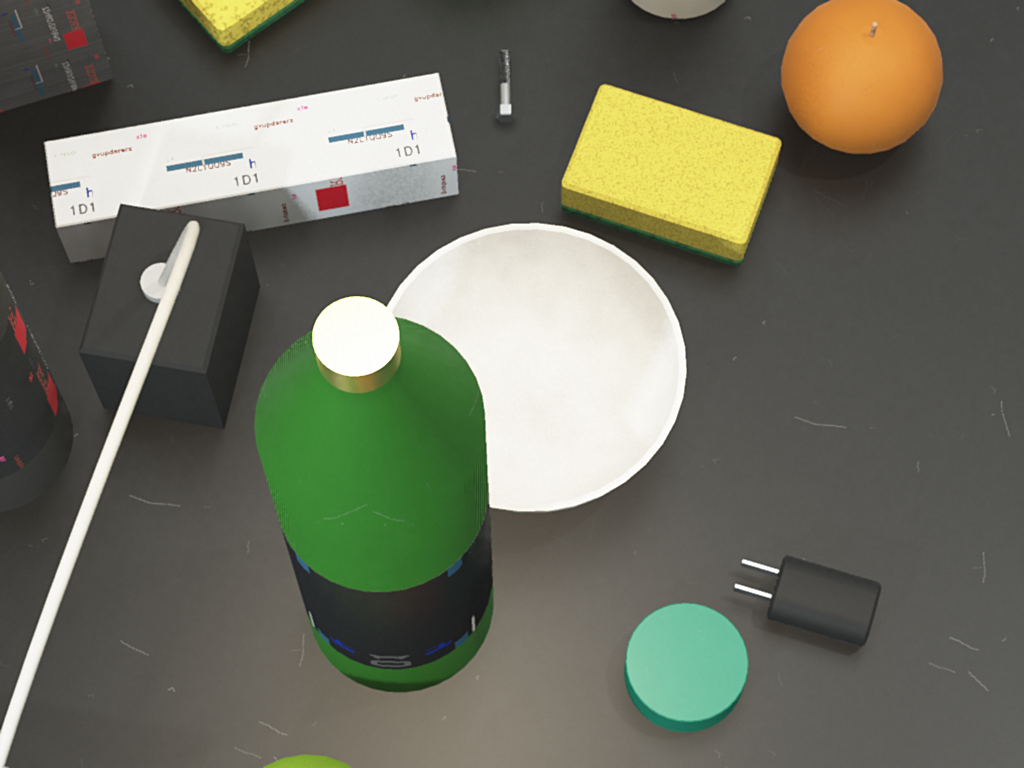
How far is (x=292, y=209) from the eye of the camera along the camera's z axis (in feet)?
3.779

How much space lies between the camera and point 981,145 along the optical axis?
3.877ft

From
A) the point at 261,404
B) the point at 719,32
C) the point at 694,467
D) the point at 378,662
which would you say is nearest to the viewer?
the point at 261,404

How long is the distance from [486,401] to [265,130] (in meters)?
0.174

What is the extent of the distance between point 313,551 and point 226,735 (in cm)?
19.4

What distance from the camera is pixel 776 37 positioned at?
120.7 cm

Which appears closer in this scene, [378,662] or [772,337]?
[378,662]

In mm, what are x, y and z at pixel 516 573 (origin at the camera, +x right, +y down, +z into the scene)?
(2, 90, 1094)

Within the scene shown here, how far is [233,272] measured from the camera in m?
1.080

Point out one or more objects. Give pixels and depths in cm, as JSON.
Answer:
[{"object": "plug", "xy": [819, 599], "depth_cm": 106.5}, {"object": "box", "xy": [259, 162], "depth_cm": 113.3}]

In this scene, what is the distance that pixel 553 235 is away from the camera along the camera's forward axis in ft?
3.647

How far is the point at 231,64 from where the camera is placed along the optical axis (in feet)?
3.946

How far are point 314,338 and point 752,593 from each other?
0.349 m

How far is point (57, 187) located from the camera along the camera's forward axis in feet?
3.703

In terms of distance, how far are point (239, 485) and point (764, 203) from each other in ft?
0.989

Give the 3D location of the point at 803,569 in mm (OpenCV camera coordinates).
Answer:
(136, 86, 1072)

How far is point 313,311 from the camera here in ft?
3.765
